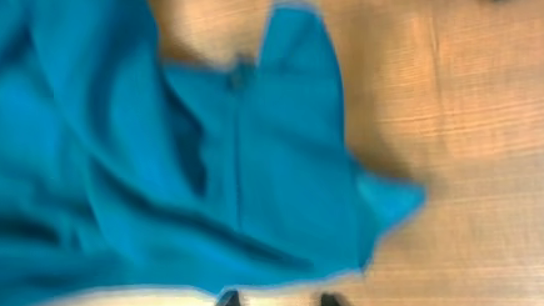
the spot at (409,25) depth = 0.275m
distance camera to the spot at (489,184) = 0.263m
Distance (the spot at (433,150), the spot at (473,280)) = 0.092m
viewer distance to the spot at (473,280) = 0.266m
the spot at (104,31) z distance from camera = 0.316m
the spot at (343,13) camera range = 0.287m
